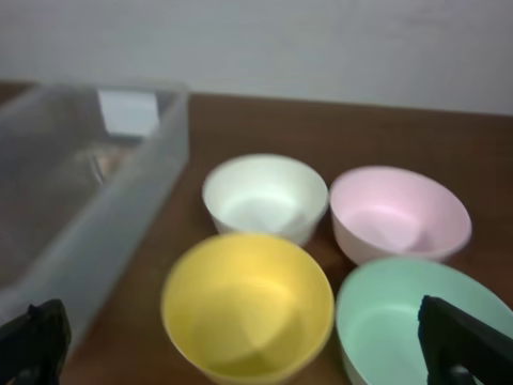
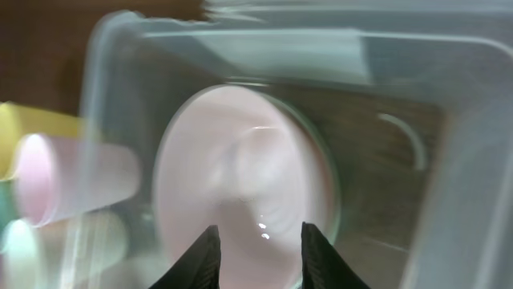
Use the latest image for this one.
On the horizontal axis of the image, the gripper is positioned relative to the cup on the right.
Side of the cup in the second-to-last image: right.
